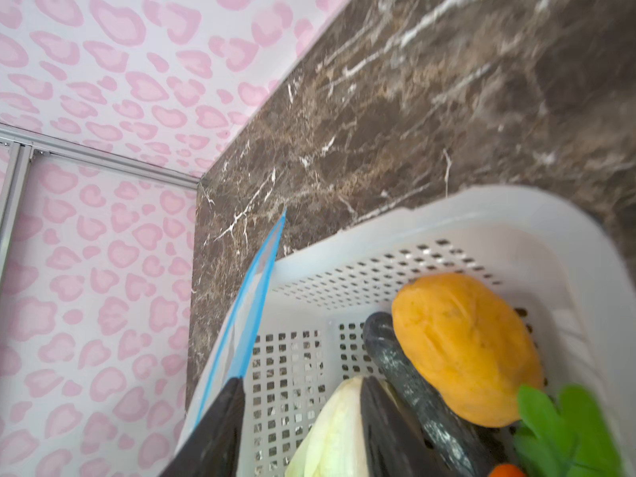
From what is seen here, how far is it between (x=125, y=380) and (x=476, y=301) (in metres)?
0.807

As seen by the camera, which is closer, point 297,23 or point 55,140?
point 297,23

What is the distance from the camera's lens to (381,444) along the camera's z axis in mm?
73

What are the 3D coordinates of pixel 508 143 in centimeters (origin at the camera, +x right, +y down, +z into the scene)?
(13.7, -6.5, 20.5)

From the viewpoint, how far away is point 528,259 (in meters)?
0.126

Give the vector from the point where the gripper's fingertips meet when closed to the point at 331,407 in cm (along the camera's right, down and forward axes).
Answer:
(1.7, 6.8, 10.8)

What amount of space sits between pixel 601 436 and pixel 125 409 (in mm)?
842

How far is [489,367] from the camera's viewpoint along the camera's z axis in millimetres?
137

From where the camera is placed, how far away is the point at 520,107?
203mm

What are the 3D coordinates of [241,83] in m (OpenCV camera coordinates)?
(-0.152, -0.283, 0.513)

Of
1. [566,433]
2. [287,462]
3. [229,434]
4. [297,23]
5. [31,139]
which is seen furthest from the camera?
[31,139]

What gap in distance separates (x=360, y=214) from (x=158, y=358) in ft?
2.295

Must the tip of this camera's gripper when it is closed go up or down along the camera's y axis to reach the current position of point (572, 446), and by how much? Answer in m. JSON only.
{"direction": "down", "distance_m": 0.032}

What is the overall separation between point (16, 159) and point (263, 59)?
1.990 ft

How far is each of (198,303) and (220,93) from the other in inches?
18.39

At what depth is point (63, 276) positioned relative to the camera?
597 mm

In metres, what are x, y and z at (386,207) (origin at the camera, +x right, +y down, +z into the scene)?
(0.068, -0.029, 0.277)

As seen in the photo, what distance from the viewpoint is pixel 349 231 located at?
0.166 m

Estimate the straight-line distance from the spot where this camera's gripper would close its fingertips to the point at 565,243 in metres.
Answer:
0.103

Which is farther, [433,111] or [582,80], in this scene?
[433,111]

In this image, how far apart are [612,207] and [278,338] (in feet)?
0.857

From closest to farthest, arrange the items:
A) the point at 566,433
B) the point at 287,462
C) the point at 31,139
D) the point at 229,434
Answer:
the point at 229,434
the point at 566,433
the point at 287,462
the point at 31,139

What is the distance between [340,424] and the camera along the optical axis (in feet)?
0.622

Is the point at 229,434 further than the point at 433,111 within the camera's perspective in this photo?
No

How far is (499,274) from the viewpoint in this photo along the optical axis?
0.165 m

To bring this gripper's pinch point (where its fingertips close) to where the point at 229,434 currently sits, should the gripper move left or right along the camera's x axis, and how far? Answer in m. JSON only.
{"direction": "left", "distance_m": 0.018}

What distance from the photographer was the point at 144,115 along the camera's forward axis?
0.572m
